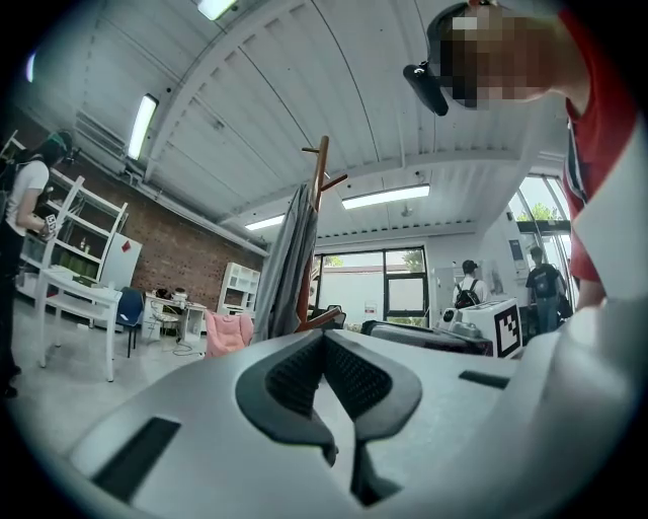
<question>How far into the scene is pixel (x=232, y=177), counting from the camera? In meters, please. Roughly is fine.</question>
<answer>2.22 m.</answer>
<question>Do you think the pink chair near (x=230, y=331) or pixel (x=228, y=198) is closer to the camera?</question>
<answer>The pink chair near (x=230, y=331).</answer>
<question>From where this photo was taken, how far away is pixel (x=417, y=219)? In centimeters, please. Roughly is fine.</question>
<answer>298 cm.</answer>
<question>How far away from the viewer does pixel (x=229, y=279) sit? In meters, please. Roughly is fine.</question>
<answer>3.62 m.</answer>
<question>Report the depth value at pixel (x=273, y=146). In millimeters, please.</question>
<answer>1696 mm.</answer>
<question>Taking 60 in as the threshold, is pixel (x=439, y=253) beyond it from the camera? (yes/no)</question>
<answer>Yes.</answer>
